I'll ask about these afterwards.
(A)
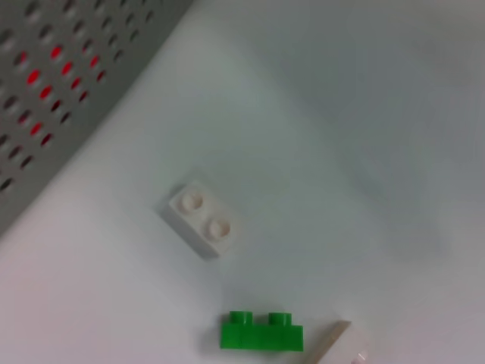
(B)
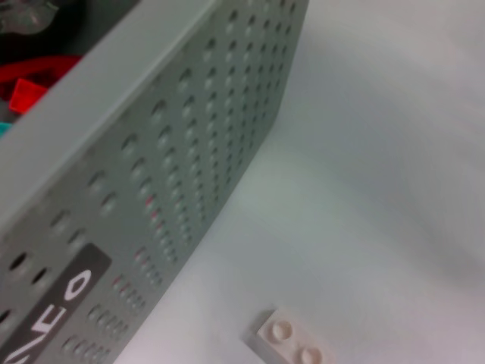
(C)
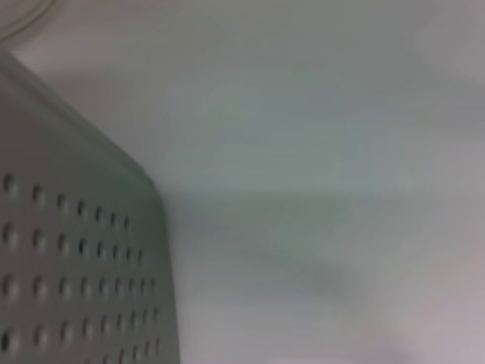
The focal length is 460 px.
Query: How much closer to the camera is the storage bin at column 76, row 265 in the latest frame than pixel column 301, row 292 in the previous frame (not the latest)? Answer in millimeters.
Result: 98 millimetres
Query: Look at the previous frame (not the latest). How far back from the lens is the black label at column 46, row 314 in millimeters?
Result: 104 millimetres
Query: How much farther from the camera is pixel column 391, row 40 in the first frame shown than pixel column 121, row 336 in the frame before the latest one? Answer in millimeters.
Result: 53 millimetres
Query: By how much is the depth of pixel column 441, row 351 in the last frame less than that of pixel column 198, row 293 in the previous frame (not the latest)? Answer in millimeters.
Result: 32 millimetres
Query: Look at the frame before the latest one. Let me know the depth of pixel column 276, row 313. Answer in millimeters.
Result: 205 millimetres
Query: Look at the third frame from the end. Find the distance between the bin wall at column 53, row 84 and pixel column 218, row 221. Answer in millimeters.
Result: 82 millimetres
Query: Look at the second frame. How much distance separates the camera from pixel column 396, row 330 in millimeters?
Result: 209 millimetres
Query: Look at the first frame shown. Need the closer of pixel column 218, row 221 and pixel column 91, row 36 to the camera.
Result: pixel column 91, row 36
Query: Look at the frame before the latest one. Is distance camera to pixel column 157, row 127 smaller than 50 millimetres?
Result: nope
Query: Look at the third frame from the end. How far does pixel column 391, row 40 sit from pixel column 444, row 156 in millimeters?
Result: 62 millimetres
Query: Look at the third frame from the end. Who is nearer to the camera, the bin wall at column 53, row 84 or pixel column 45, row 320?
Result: the bin wall at column 53, row 84
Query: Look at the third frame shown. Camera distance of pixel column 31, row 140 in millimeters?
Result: 104 millimetres
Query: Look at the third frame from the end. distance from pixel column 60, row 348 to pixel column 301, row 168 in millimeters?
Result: 124 millimetres
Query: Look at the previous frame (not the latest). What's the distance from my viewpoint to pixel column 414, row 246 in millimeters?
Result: 225 millimetres
